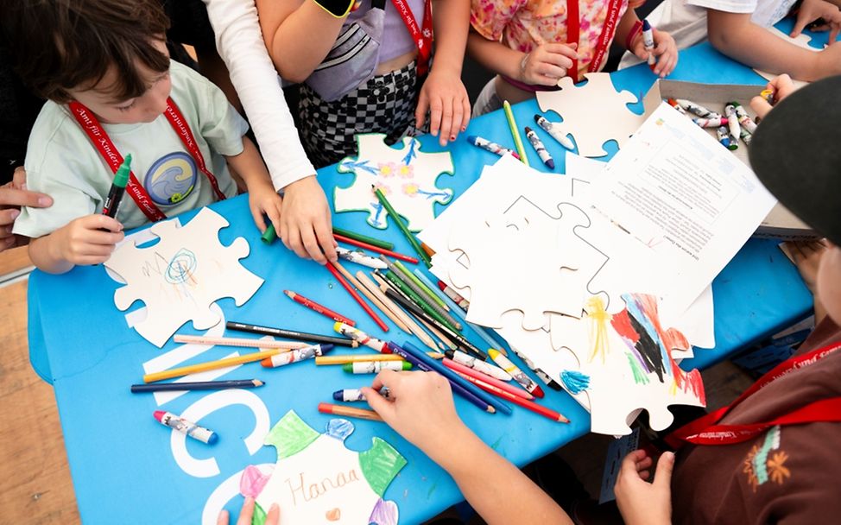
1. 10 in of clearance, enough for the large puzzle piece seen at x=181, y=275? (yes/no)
yes
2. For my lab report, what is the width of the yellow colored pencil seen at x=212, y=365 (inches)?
0.3
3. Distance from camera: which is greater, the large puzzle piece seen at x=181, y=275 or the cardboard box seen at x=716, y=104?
cardboard box
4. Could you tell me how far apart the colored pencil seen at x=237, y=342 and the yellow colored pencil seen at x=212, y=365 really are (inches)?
1.6
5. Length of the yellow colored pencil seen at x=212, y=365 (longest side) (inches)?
6.9
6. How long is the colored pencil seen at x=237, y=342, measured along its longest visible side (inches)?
6.5
